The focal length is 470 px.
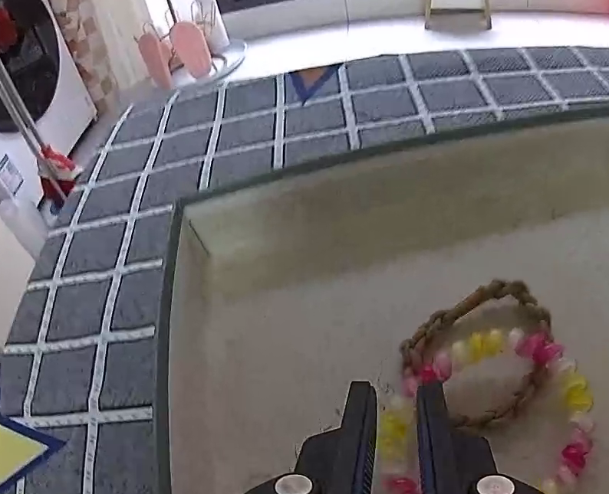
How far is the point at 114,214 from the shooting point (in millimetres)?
264

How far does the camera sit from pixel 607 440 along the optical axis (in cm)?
12.0

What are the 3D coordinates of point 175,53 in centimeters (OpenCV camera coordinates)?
(-48.4, -68.2, 155.4)

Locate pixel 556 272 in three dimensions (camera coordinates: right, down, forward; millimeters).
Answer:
(99, 9, 168)

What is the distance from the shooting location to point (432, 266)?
185mm

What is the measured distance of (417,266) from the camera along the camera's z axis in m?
0.187

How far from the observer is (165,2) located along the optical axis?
155.2 cm

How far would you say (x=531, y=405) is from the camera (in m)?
0.133

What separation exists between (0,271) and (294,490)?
1004 millimetres

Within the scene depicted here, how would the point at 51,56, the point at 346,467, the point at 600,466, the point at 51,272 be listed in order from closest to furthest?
the point at 346,467 → the point at 600,466 → the point at 51,272 → the point at 51,56

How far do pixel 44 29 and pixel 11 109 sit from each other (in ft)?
2.011

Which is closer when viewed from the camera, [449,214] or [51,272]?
[449,214]

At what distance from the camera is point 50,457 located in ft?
0.557

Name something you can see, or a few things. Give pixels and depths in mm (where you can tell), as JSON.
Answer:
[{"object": "shallow tray", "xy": [548, 149], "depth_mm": 192}, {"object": "braided rope bracelet", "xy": [490, 299]}, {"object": "pink-and-yellow bead bracelet", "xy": [574, 402]}]

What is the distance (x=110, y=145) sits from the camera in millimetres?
322

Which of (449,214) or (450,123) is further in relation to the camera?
(450,123)

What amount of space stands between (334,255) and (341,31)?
1720 millimetres

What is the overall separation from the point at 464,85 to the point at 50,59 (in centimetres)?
156.8
